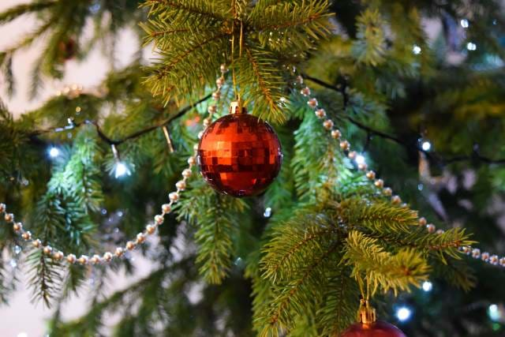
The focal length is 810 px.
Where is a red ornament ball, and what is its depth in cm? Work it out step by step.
Position in the image: (239, 155)
Edges: (206, 129), (273, 179)
Size in pixels = √((273 - 206)² + (179 - 129)²) = 84 px
Actual size ≈ 6.0 cm
Distance from the camera = focal length × actual size / size in pixels = 810 × 6.0 / 84 = 57.9 cm
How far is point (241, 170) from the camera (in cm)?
58.1
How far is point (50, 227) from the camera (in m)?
0.720
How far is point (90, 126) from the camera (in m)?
0.770
